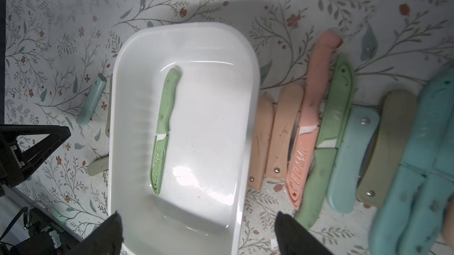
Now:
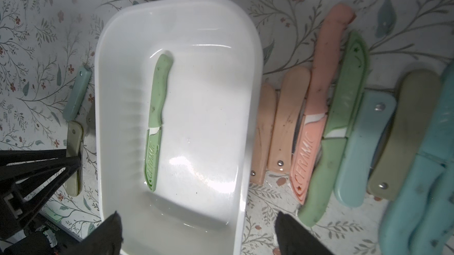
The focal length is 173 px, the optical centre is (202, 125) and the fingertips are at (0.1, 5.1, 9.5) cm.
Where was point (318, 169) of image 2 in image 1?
[312, 176]
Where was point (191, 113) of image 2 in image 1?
[195, 122]
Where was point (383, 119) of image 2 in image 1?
[369, 132]
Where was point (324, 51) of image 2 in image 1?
[315, 71]
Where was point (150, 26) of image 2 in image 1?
[163, 45]
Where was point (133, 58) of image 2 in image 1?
[146, 71]
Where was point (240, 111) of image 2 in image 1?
[239, 122]
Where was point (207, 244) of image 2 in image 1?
[207, 246]
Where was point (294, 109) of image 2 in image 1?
[289, 121]
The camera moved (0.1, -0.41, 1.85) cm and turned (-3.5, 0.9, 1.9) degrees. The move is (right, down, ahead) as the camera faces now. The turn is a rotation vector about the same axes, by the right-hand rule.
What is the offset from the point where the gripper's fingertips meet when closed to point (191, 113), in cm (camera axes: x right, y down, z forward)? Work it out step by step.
In image 1: (195, 122)
Lens distortion: small
Corrected for the turn = (195, 122) rotated by (3.5, -0.9, -1.9) degrees = (192, 112)
Disparity in x = 192 − 191 = 1 px, too small to triangulate
Depth by eye ≈ 21.2 cm
Right of the camera = (x − centre x) × depth / focal length = (191 − 202) × 21.2 / 173 = -1.3 cm
Down from the camera = (y − centre y) × depth / focal length = (113 − 125) × 21.2 / 173 = -1.5 cm
Offset = (right, down, depth) − fingertips = (-1.3, -1.5, 21.2) − (0.1, 5.1, 9.5) = (-1.4, -6.6, 11.7) cm
Between the fingers? no
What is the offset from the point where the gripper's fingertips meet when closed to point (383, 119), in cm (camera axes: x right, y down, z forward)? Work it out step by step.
In image 1: (369, 132)
Lens distortion: small
Corrected for the turn = (369, 132) rotated by (3.5, -0.9, -1.9) degrees = (364, 116)
Disparity in x = 364 − 383 = -19 px
Pixels from centre = 364 − 202 = 162 px
Depth = (focal length × move right − pixels from centre × move ahead) / disparity = (173 × 0.1 − 162 × 1.85) / (-19) = (17.3 − 299.7) / (-19) = -282.4 / (-19) = 14.9 cm
Right of the camera = (x − centre x) × depth / focal length = (383 − 202) × 14.9 / 173 = 15.6 cm
Down from the camera = (y − centre y) × depth / focal length = (119 − 125) × 14.9 / 173 = -0.5 cm
Offset = (right, down, depth) − fingertips = (15.6, -0.5, 14.9) − (0.1, 5.1, 9.5) = (15.5, -5.6, 5.4) cm
Between the fingers? no
